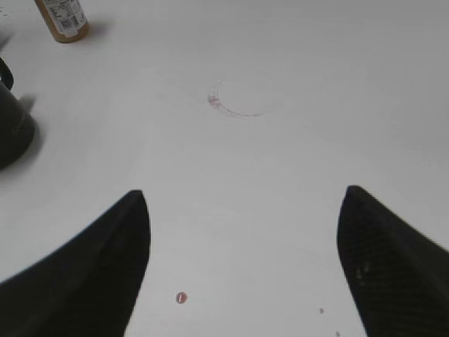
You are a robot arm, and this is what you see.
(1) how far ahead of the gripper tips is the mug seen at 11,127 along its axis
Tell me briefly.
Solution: Roughly 25.6 centimeters ahead of the tips.
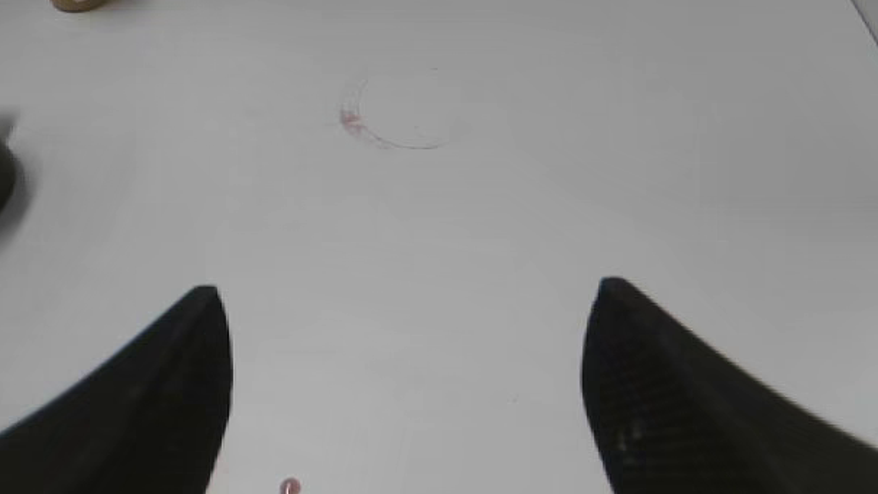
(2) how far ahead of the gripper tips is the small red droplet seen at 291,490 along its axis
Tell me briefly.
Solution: Roughly 13.1 centimeters ahead of the tips.
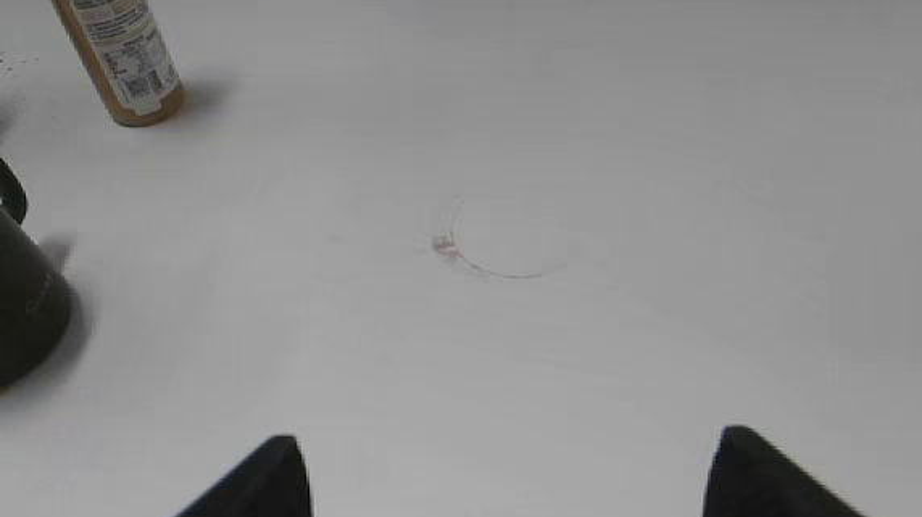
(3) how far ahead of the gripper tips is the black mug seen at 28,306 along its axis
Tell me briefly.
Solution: Roughly 25.9 centimeters ahead of the tips.
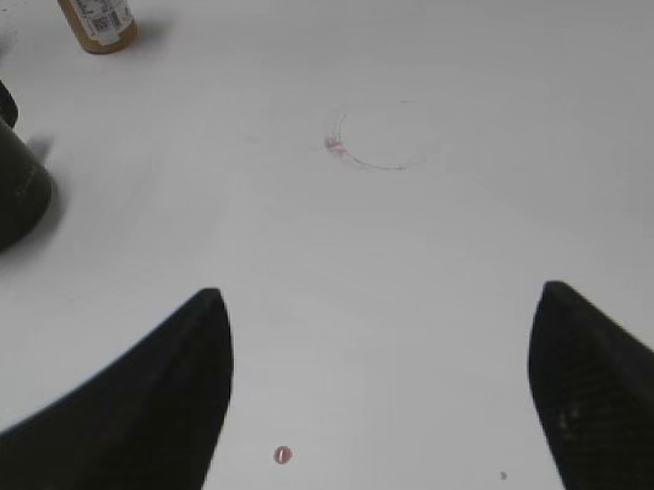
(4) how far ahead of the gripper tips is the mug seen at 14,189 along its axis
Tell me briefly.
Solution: Roughly 25.7 centimeters ahead of the tips.
